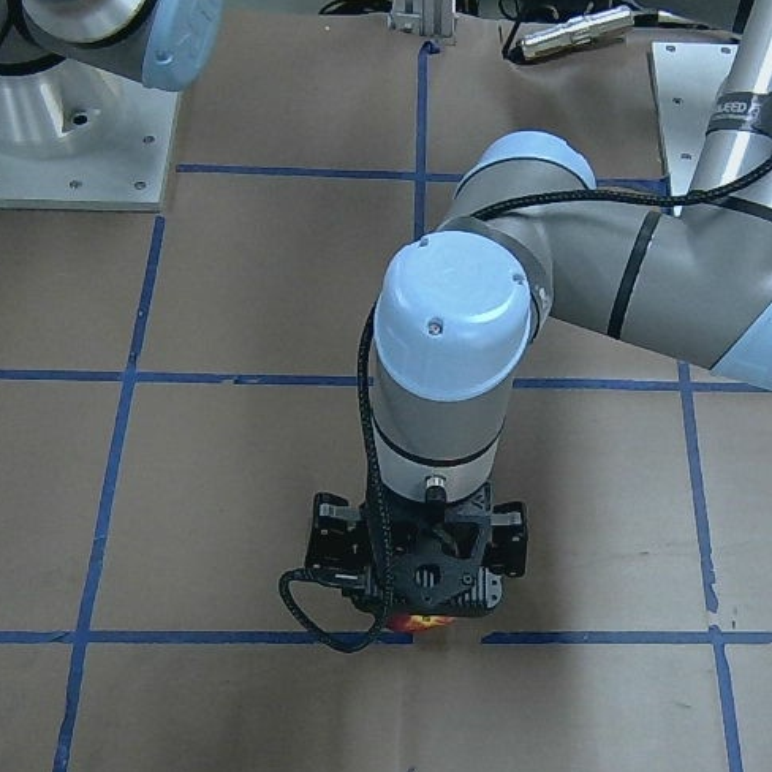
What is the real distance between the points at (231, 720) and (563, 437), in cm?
35.8
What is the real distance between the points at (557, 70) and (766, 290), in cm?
66.5
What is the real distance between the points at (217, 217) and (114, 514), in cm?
32.1
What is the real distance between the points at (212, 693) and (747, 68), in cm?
56.8
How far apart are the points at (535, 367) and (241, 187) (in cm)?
35.2
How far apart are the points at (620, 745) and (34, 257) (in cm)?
68.9
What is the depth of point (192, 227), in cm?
104.3
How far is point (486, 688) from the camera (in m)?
0.834
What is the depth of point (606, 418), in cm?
95.8
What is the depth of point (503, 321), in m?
0.529
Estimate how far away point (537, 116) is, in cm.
113.7
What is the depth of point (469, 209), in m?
0.597
